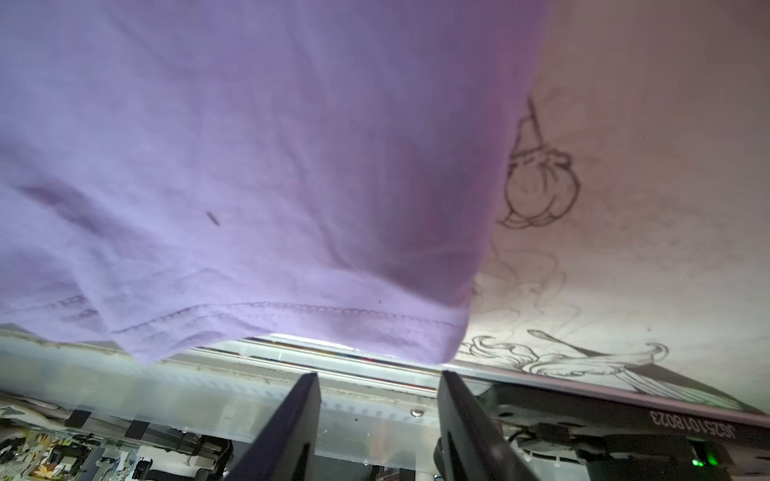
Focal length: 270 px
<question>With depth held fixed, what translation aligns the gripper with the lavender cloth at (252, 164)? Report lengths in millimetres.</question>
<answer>left: 26 millimetres, up: 76 millimetres</answer>
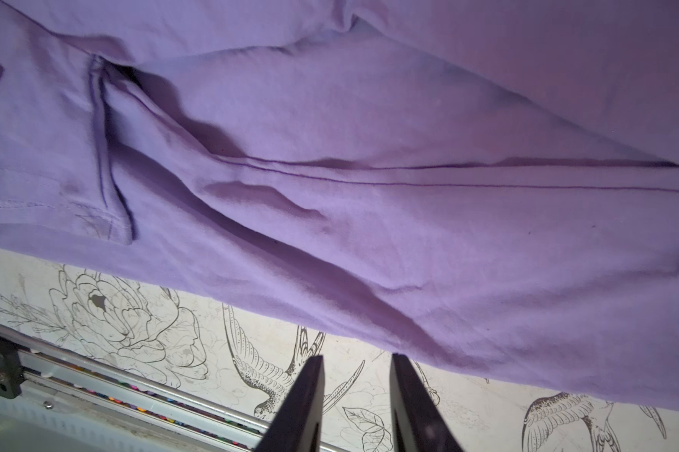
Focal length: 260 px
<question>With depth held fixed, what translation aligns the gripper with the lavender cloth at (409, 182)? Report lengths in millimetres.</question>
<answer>right: 29 millimetres, up: 42 millimetres</answer>
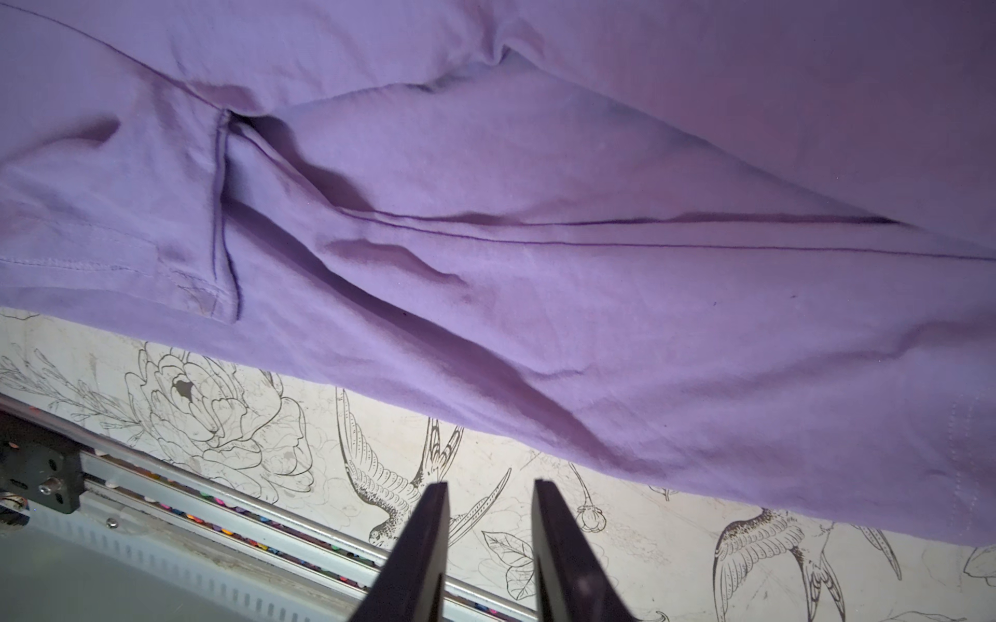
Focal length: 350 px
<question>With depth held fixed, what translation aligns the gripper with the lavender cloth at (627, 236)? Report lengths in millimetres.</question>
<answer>right: 63 millimetres, up: 42 millimetres</answer>
